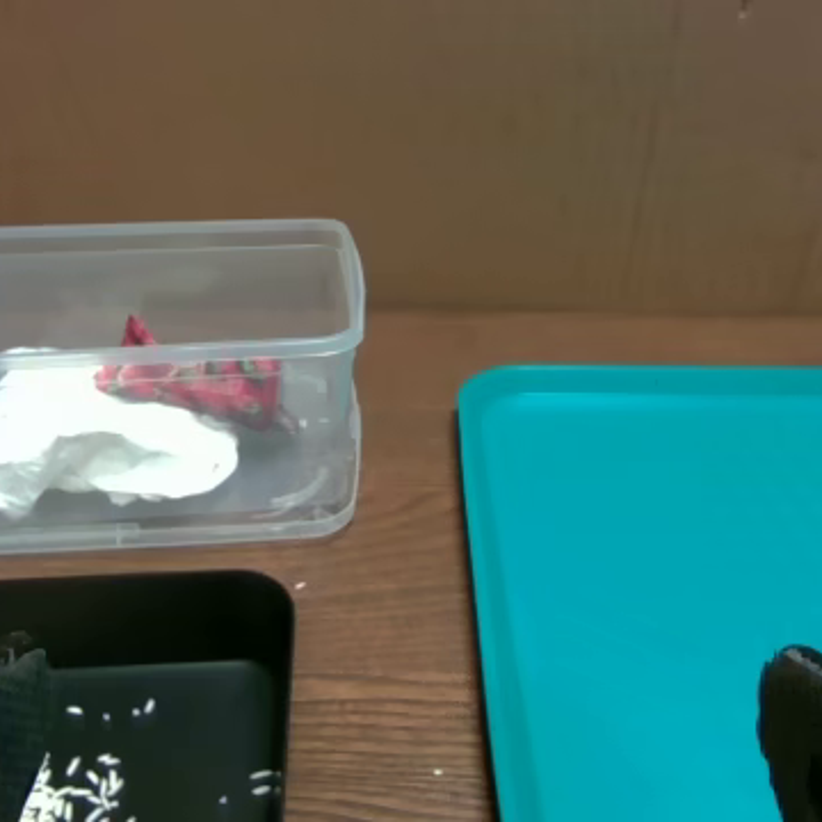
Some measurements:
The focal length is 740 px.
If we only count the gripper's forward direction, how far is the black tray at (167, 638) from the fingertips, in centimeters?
About 15 cm.
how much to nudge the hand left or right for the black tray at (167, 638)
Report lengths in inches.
Should be 4 in to the left.
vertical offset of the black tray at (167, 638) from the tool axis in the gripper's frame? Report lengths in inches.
Go 5 in down.
